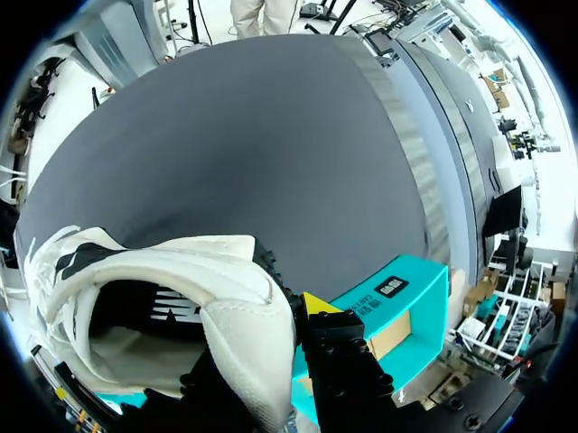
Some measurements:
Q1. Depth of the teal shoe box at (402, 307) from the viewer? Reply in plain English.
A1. The camera is 24.5 cm from the teal shoe box at (402, 307).

